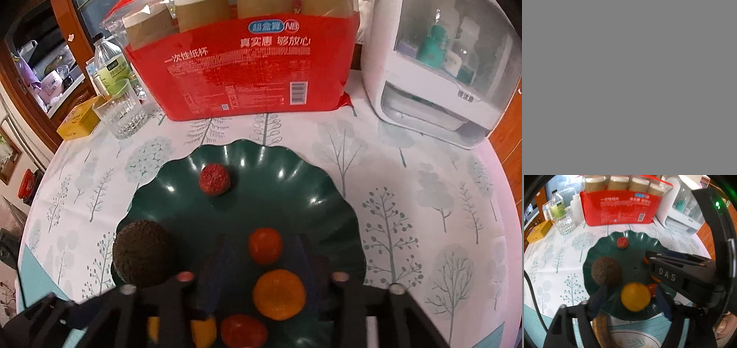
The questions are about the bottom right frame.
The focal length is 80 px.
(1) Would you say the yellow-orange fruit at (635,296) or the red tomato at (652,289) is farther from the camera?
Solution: The red tomato
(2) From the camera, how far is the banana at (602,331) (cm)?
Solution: 10.7 centimeters
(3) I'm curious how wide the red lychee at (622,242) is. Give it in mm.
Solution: 34 millimeters
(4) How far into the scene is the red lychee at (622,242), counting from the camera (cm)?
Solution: 21.1 centimeters
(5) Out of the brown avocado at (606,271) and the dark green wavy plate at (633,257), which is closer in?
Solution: The brown avocado
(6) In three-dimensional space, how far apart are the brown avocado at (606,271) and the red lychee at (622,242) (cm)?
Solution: 10.5 centimeters
